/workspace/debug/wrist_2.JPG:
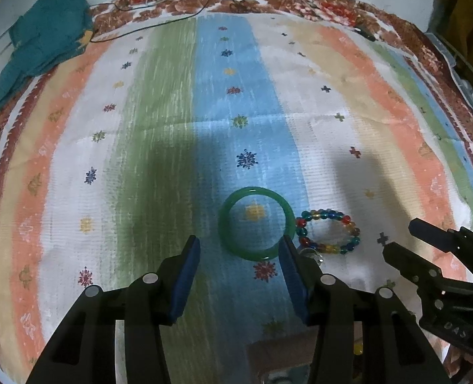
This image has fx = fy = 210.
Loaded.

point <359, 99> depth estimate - 27 centimeters
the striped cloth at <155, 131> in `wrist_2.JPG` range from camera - 23 centimeters
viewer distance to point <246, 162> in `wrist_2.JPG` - 22 centimeters
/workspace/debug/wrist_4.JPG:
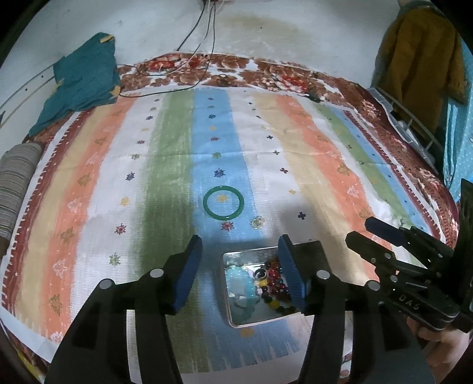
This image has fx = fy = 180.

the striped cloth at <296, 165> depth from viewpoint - 41 centimeters
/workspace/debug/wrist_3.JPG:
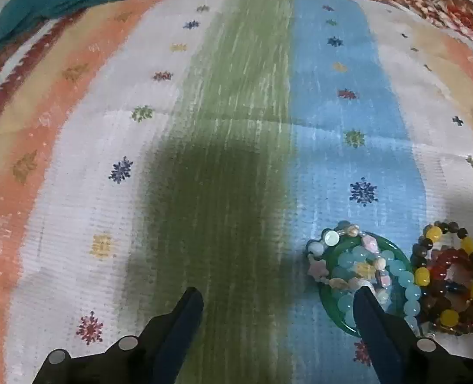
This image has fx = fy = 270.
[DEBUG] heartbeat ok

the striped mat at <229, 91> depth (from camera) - 24 centimeters
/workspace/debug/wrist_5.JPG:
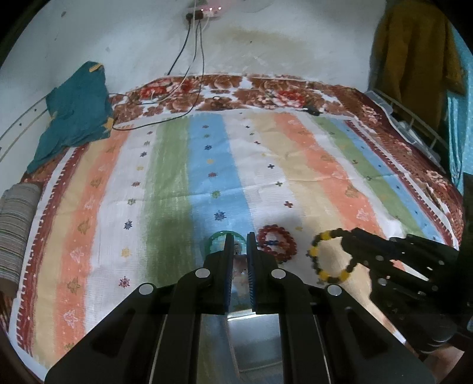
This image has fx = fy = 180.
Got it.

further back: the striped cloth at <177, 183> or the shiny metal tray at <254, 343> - the striped cloth
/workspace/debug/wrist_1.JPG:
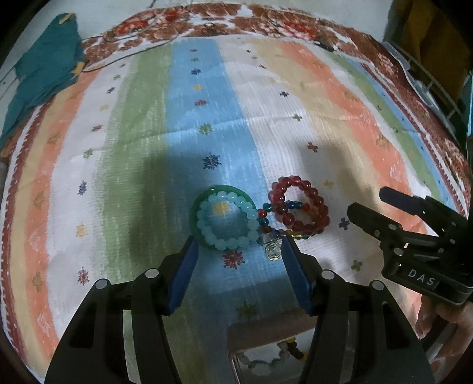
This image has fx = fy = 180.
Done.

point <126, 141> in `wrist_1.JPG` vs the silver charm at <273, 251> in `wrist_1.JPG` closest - the silver charm at <273, 251> in `wrist_1.JPG`
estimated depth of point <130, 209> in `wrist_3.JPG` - 18 centimeters
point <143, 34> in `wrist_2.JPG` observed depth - 34 centimeters
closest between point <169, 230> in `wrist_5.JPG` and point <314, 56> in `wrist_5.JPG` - point <169, 230> in `wrist_5.JPG`
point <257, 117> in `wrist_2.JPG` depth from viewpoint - 24 centimeters
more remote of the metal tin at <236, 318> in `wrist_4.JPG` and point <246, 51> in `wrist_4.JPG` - point <246, 51> in `wrist_4.JPG`
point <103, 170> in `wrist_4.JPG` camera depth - 32 centimeters
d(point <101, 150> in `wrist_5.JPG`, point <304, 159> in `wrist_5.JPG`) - 64 centimeters
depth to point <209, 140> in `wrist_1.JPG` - 23 centimeters
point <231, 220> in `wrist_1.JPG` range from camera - 19 centimeters
